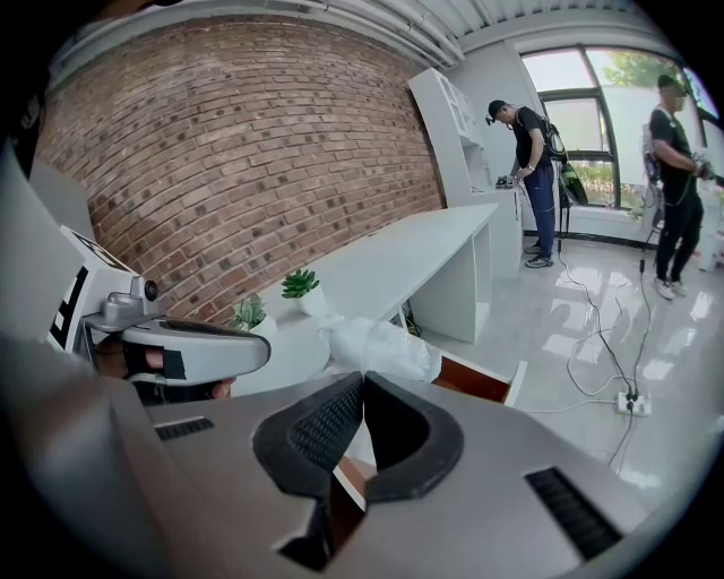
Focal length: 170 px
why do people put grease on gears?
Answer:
it cuts down friction and wear where the teeth rub together.
Between the spot at pixel [364, 331] and the spot at pixel [342, 271], which is nearer the lens?
Answer:
The spot at pixel [364, 331] is closer to the camera.
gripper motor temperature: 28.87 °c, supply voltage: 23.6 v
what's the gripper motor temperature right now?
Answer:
28.87 °c
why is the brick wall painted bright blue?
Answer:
it isn't blue, the bricks are reddish-brown
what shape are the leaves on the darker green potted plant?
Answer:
they're pointed and spread out like a rosette.
Which has the larger distance to the camera, the spot at [485, 380] or the spot at pixel [212, 214]?
Answer:
The spot at pixel [212, 214], by depth.
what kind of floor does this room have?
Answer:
a shiny, light grey floor
